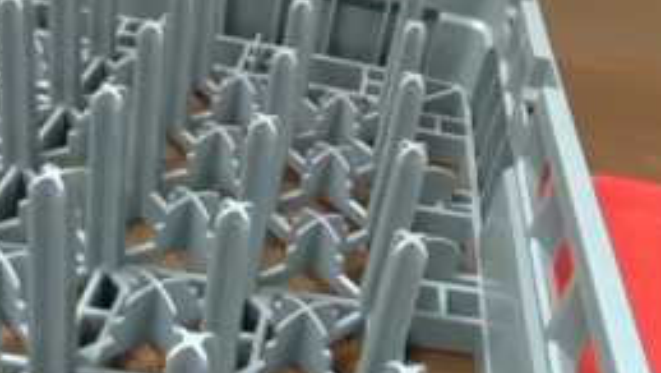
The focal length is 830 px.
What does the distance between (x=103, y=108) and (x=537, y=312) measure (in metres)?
0.162

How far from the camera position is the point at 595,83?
579 millimetres

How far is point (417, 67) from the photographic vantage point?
1.430 ft

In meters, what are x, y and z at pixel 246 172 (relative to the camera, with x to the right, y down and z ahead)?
(-0.028, -0.005, 0.296)

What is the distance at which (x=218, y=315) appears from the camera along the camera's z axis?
264 millimetres

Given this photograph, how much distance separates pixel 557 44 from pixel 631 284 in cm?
27.9

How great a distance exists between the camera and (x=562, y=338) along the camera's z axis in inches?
10.31

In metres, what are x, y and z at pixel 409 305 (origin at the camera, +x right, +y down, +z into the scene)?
(0.025, 0.036, 0.256)

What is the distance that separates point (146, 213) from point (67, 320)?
0.104m

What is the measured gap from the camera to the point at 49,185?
0.246 m

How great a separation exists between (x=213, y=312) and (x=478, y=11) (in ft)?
0.917

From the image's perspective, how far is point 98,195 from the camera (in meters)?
0.308

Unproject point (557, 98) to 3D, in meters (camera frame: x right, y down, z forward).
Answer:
(0.092, -0.035, 0.323)

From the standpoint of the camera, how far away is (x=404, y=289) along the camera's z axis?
252 millimetres

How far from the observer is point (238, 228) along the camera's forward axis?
9.72 inches

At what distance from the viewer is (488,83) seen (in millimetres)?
455
